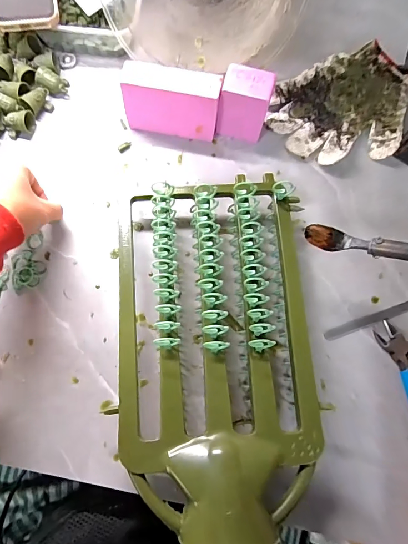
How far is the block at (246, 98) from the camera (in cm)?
40.3
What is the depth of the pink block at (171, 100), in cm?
40.4
